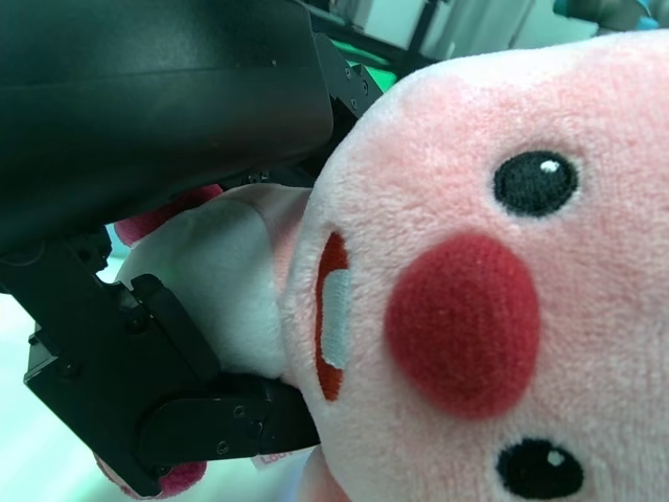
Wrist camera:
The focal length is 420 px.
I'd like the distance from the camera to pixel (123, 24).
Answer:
5.5 cm.
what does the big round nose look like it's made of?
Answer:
soft plush fabric
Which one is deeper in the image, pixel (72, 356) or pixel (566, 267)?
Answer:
Pixel (72, 356).
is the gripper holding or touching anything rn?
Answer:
Yes, its black fingers are around the body of a pink plush toy.
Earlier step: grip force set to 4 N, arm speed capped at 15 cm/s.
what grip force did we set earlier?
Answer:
4 N
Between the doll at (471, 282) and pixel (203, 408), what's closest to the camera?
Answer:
The doll at (471, 282).
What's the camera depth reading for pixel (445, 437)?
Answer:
6.1 cm.
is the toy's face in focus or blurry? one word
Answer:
focus
